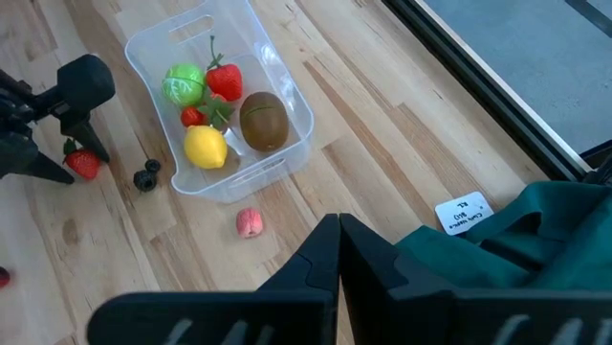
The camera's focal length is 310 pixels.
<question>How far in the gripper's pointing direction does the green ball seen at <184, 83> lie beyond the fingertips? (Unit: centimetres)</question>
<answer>27.3 cm forward.</answer>
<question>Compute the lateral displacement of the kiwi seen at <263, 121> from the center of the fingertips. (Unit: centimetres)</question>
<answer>My estimate is 6.0 cm left.</answer>
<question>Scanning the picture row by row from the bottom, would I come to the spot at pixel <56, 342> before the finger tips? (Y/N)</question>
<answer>Y.</answer>
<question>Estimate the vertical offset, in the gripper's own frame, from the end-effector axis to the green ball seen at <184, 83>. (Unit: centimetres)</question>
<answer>Go 2.7 cm up.</answer>
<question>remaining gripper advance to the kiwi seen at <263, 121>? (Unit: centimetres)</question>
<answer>Roughly 23.6 cm.</answer>
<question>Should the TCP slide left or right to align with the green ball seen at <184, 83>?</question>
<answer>Going by the photo, left.</answer>
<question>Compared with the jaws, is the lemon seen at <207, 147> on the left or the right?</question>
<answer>left</answer>
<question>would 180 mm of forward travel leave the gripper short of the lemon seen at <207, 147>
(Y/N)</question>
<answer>Y</answer>
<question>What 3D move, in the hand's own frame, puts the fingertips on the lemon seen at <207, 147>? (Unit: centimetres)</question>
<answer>Move the gripper 12.2 cm left, 3.6 cm down and 23.0 cm forward.</answer>
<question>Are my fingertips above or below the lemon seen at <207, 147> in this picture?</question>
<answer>In the picture, the fingertips are below the lemon seen at <207, 147>.</answer>
